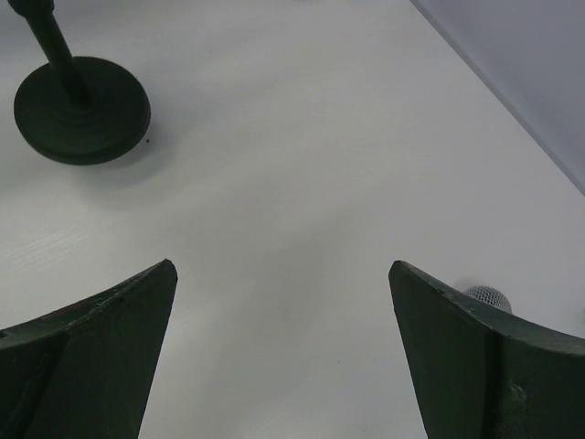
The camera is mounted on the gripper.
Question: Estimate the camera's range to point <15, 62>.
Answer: About 38.9 cm.

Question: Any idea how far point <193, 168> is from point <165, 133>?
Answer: About 5.3 cm.

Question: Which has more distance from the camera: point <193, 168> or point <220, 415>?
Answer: Point <193, 168>.

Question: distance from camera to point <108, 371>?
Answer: About 9.3 cm.

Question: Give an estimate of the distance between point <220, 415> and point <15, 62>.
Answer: About 42.7 cm.

